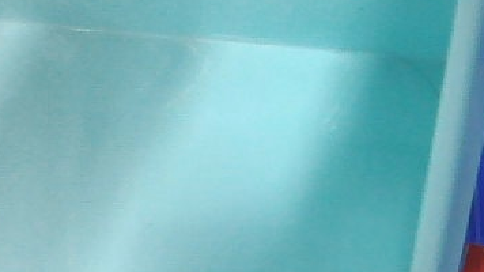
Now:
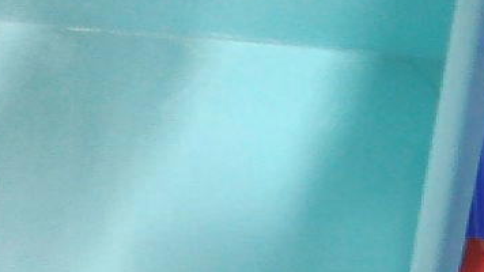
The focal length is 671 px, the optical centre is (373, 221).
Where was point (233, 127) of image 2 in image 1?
[226, 139]
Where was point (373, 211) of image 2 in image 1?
[370, 227]
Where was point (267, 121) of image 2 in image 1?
[261, 134]
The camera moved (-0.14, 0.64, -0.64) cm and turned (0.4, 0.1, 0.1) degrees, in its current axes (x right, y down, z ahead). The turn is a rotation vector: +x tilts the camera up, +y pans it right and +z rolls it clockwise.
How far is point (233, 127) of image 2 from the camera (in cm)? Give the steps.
In image 1: (226, 139)
Lens distortion: small
Without the rotation = (226, 139) rotated by (-0.4, -0.1, -0.1) degrees = (225, 144)
Shift in y = 144 - 127 = 17 px
Pixels from centre = 144 - 221 = -77 px
Depth = (focal length × move down - pixels from centre × move ahead) / shift = (671 × 0.64 - (-77) × (-0.64)) / 17 = (429.44 - 49.28) / 17 = 380.16 / 17 = 22.4 cm
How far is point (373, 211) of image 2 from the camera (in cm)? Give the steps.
In image 1: (370, 227)
Lens distortion: small
Without the rotation = (370, 227) rotated by (-0.4, -0.1, -0.1) degrees = (369, 232)
Shift in y = 232 - 211 = 21 px
Pixels from centre = 232 - 221 = 11 px
Depth = (focal length × move down - pixels from centre × move ahead) / shift = (671 × 0.64 - 11 × (-0.64)) / 21 = (429.44 - (-7.04)) / 21 = 436.48 / 21 = 20.8 cm
